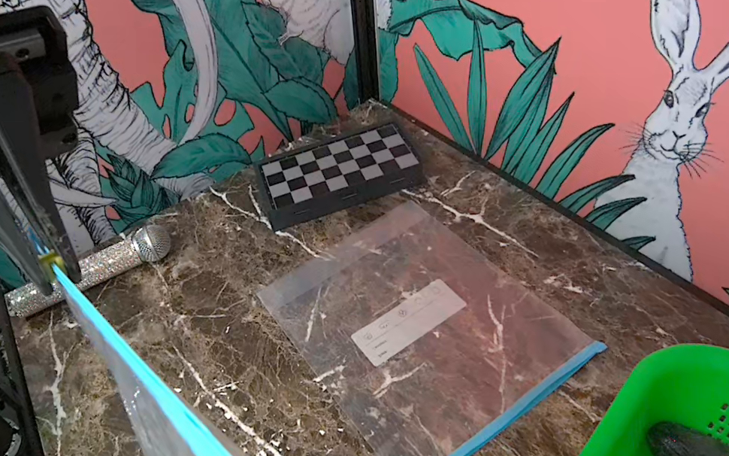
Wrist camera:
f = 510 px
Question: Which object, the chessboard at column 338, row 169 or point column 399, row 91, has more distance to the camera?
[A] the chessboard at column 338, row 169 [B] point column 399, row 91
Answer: [B]

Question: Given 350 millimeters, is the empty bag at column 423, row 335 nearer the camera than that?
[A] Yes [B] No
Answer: [B]

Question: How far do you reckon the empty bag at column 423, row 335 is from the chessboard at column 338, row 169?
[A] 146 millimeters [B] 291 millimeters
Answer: [B]

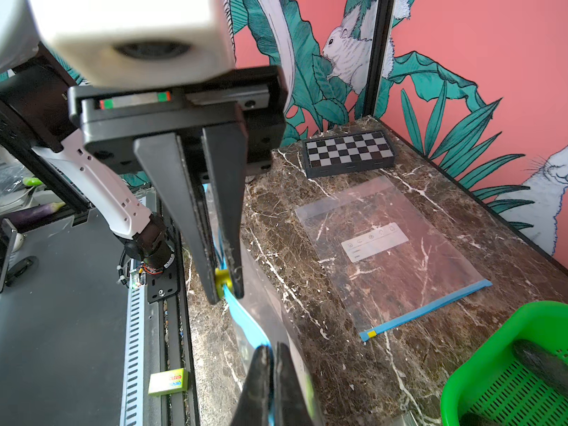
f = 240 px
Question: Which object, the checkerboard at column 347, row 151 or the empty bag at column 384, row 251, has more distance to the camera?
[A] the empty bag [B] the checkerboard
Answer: [B]

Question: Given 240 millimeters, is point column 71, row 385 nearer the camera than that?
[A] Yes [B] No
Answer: [B]

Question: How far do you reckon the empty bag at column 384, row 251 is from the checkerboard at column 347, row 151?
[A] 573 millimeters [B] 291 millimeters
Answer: [B]

